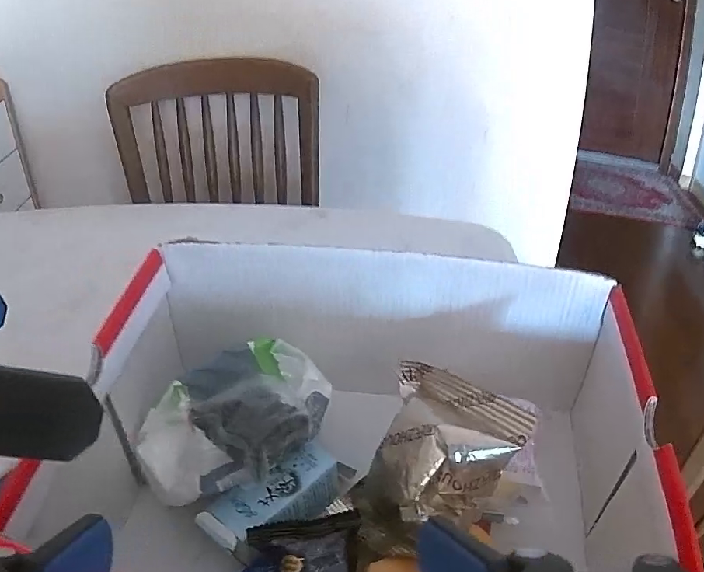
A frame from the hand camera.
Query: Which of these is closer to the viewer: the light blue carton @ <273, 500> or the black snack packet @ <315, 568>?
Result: black snack packet
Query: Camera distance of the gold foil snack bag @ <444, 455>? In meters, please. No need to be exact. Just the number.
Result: 0.24
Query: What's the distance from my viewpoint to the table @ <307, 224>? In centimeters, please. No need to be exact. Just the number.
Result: 58
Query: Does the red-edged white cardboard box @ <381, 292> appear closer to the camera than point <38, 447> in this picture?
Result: no
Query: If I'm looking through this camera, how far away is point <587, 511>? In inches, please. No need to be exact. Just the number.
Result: 12
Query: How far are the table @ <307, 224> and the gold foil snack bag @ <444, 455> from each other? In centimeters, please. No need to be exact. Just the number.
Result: 38
